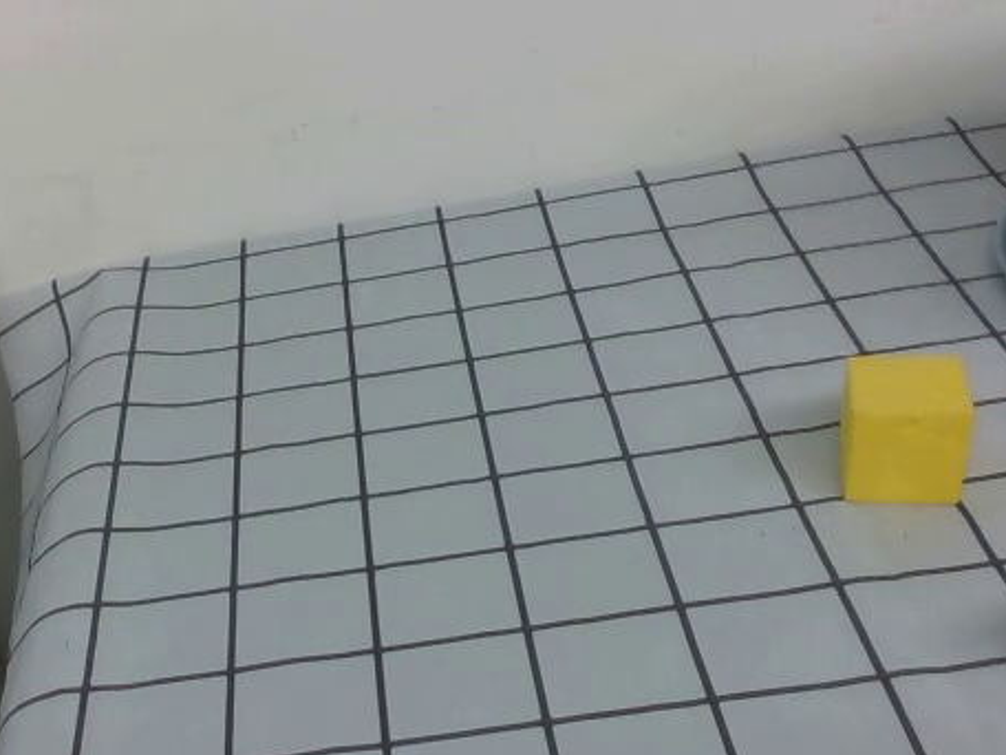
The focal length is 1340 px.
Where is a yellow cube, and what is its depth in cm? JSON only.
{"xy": [905, 436], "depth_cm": 45.0}
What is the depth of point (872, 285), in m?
0.58
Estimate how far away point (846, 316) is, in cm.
56.4
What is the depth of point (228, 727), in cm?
43.5
